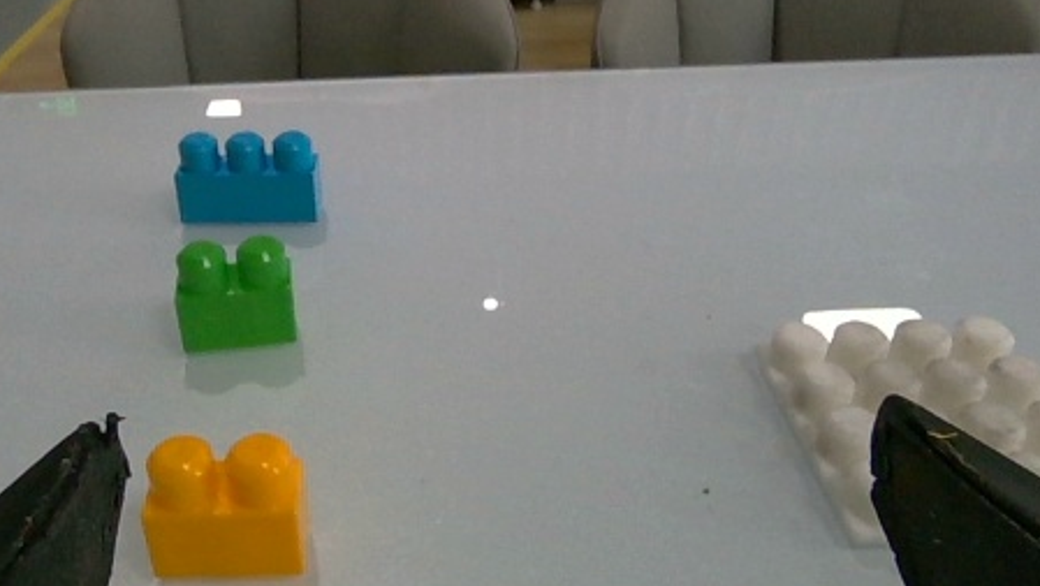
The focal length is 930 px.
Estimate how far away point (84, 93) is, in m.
0.872
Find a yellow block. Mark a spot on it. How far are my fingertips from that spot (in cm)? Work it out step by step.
Where the fingertips would meet: at (469, 408), depth ≈ 10.2 cm
Yellow block: at (228, 508), depth ≈ 36.8 cm
Forward = object depth - fingertip depth = 36.8 - 10.2 = 26.6 cm
Right of the fingertips ≈ -7.3 cm
Down from the fingertips ≈ 9.6 cm
Total distance = √(forward² + right² + down²) = √(26.6² + (-7.3)² + 9.6²) = 29.2 cm
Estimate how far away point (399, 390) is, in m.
0.490
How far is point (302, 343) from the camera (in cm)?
52.7
